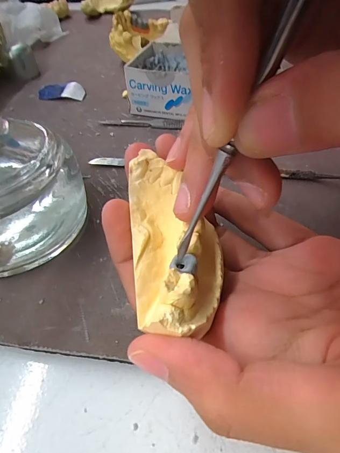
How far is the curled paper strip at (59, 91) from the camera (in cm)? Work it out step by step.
Opposite edges: (38, 91), (86, 93)
Actual span ≈ 4.1 cm
Span in the image = √((86 − 38)² + (93 − 91)²) = 48 px
Focal length ≈ 310 px
Distance from the camera = focal length × actual span / span in the image = 310 × 4.1 / 48 = 26.5 cm
